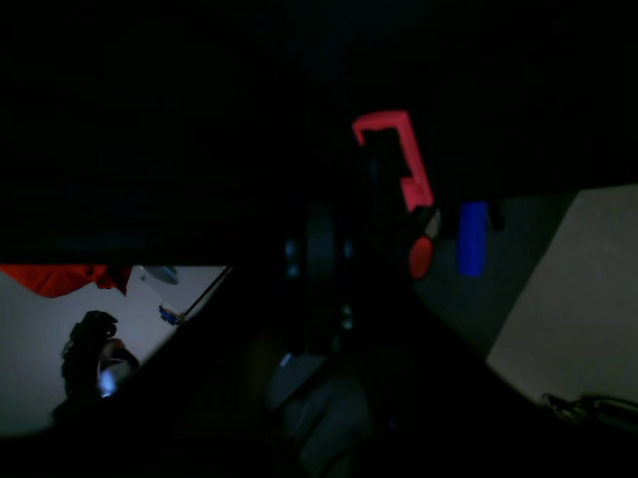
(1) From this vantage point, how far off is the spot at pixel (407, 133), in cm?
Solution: About 16.3 centimeters.
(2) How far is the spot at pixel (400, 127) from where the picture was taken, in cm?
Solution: About 16.1 centimeters.
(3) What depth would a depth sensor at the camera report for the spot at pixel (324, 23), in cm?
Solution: About 13.8 centimeters.
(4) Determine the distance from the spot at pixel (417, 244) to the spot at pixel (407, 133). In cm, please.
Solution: About 5.8 centimeters.
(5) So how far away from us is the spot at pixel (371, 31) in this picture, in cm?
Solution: About 13.9 centimeters.
